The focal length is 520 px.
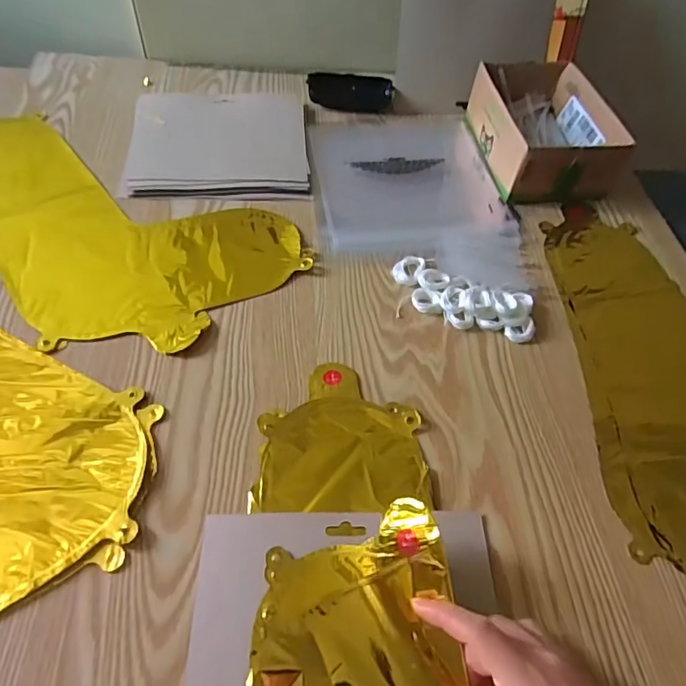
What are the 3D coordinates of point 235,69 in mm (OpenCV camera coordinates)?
(-155, -392, 749)

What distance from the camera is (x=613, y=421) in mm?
430

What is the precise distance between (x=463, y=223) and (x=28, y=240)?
17.54 inches

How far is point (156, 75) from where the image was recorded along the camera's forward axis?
718 mm

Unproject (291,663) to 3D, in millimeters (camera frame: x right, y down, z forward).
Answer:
(-30, 189, 308)

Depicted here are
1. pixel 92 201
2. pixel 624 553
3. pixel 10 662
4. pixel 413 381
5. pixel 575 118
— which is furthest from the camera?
pixel 575 118

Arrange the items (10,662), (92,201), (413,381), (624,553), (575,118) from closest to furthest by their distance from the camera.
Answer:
(10,662), (624,553), (413,381), (92,201), (575,118)

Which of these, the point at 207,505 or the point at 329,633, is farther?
the point at 207,505

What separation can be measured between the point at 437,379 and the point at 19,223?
1.456ft

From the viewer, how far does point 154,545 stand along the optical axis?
34.9cm

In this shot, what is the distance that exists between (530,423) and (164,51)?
70.5cm

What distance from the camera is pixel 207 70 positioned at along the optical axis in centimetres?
73.7

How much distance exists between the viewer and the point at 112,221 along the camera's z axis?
0.540m

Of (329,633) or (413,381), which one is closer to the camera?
(329,633)

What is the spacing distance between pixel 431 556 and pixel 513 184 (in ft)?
1.398

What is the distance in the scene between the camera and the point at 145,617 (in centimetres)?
32.4

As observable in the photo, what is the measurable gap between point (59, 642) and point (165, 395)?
17.6cm

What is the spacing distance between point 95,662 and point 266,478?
14.6 centimetres

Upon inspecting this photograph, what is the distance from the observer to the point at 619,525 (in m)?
0.379

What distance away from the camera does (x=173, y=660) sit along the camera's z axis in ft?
1.021

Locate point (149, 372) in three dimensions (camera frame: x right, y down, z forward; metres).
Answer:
(-0.160, 0.024, 0.432)

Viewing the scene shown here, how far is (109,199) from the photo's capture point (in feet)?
1.836

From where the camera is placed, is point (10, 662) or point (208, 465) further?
point (208, 465)
